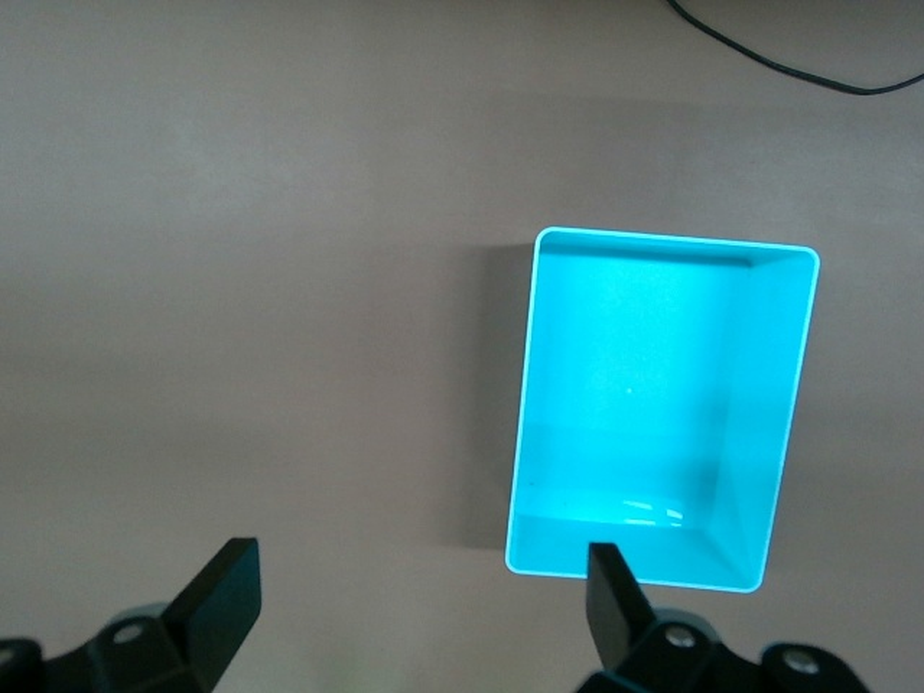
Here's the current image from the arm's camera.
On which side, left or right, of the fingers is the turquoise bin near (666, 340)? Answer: right
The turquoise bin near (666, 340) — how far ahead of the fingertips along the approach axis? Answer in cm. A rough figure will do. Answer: 39
